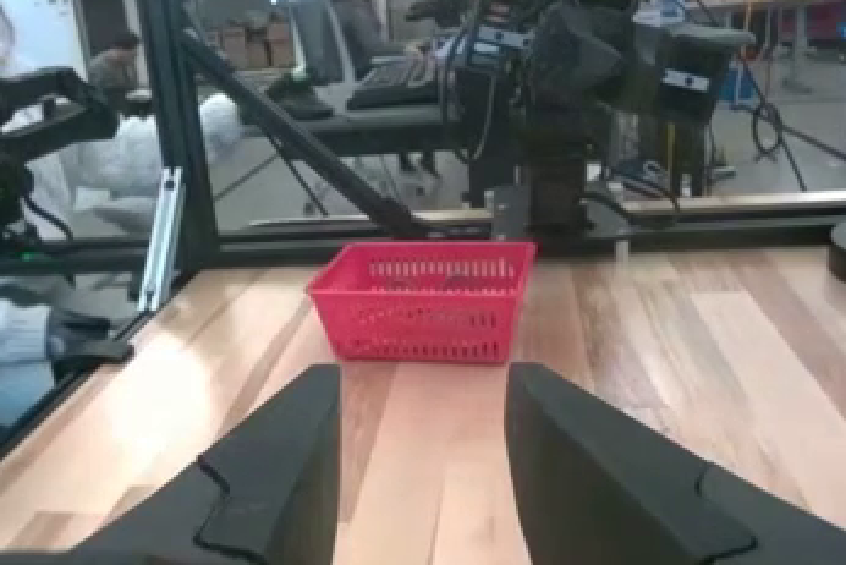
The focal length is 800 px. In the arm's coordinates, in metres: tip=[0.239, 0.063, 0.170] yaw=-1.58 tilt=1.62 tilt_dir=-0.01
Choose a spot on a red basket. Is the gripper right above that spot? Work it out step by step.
Red basket: pixel (414, 299)
Where the gripper would land: below the image
Offset right in the image ~ 0.022 m
Offset up in the image ~ 0.406 m
Image right, in the arm's axes = (cos(yaw), sin(yaw)) = (cos(-1.58), sin(-1.58)) = (-0.009, -1.000)
Image up, in the arm's axes = (-sin(yaw), cos(yaw)) = (1.000, -0.009)
Move = offset right * image right + offset up * image up = 0.022 * (-0.009, -1.000) + 0.406 * (1.000, -0.009) = (0.406, -0.026) m
Target = tip + move = (0.239, 0.063) + (0.406, -0.026) = (0.645, 0.037) m
Length of the move = sqrt(0.406**2 + (-0.026)**2) = 0.407 m
Lined up (within 0.02 m)? 0.407 >= 0.02, so no
